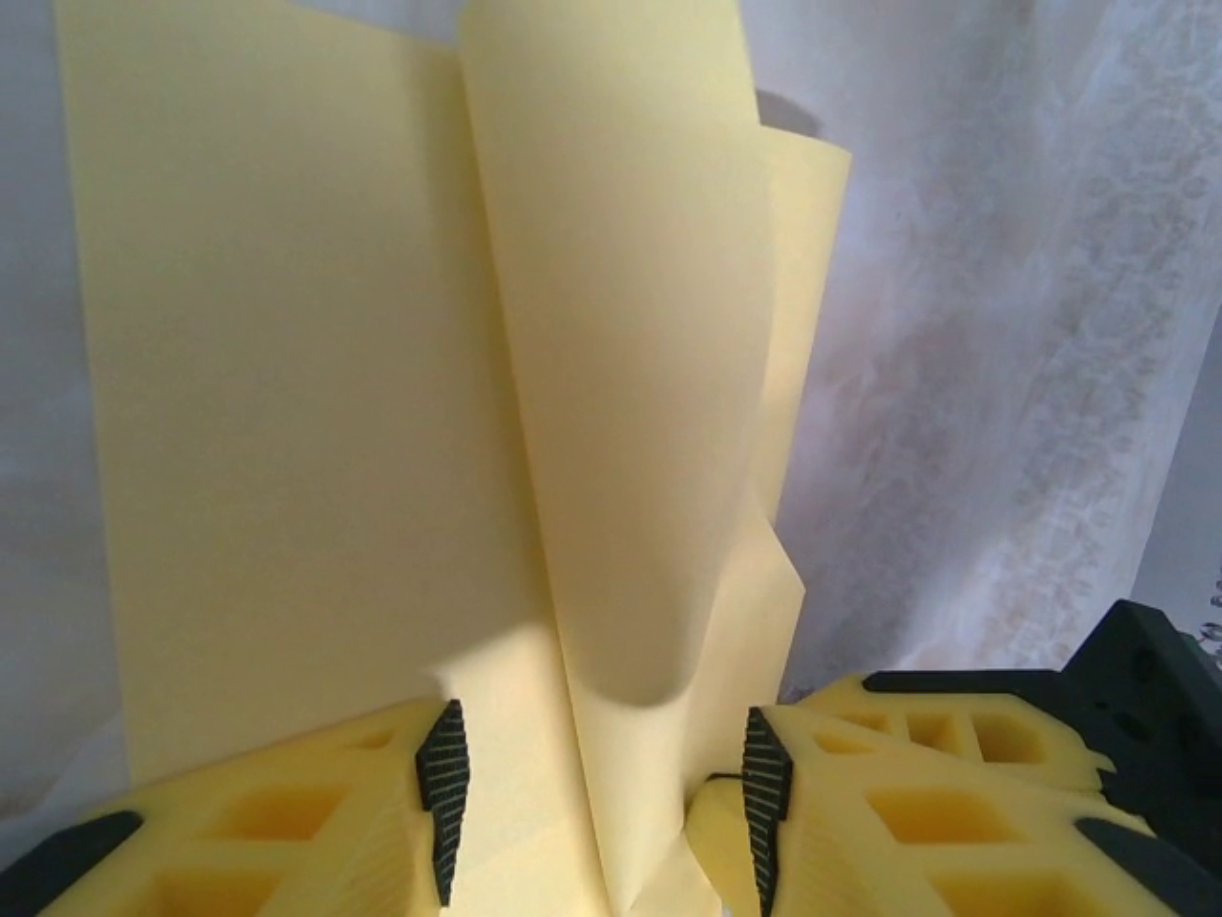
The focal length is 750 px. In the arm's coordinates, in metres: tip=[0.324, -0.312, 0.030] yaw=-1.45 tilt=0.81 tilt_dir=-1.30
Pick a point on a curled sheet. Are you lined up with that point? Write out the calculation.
Curled sheet: at (340, 539)
Going straight down, the gripper lands at: (530, 689)
Offset right in the image ~ -0.024 m
Offset up in the image ~ 0.031 m
Image right, in the arm's axes = (cos(yaw), sin(yaw)) = (cos(-1.45), sin(-1.45)) = (0.121, -0.993)
Image up, in the arm's axes = (-sin(yaw), cos(yaw)) = (0.993, 0.121)
Move = offset right * image right + offset up * image up = -0.024 * (0.121, -0.993) + 0.031 * (0.993, 0.121) = (0.028, 0.028) m
Target = tip + move = (0.324, -0.312) + (0.028, 0.028) = (0.352, -0.284) m
Distance to move = sqrt(0.028**2 + 0.028**2) = 0.040 m
Lined up (within 0.02 m)? 0.040 >= 0.02, so no
